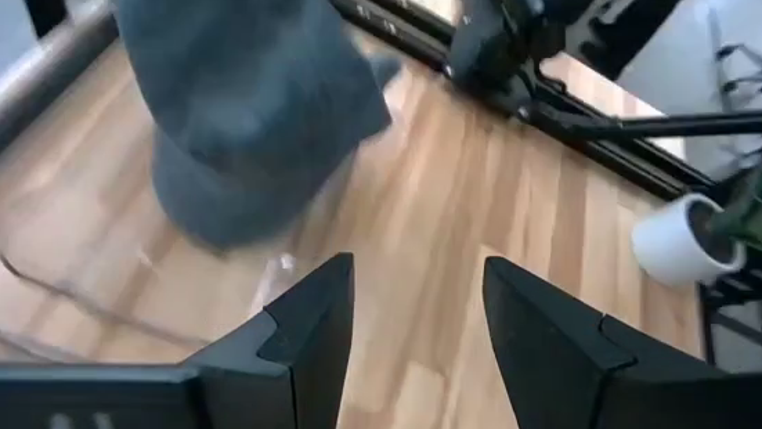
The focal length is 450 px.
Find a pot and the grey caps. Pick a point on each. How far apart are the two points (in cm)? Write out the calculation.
Pot: at (674, 240), depth ≈ 54.3 cm
Grey caps: at (248, 101), depth ≈ 27.4 cm
Offset in the image plane ≈ 45.0 cm
Depth offset = 54.3 - 27.4 = 26.9 cm
Straight-line distance = √(offset in the image plane² + depth offset²) = √(45.0² + 26.9²) = 52.4 cm
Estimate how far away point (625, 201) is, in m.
0.607
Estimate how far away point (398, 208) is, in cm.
46.6
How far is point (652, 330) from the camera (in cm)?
51.8
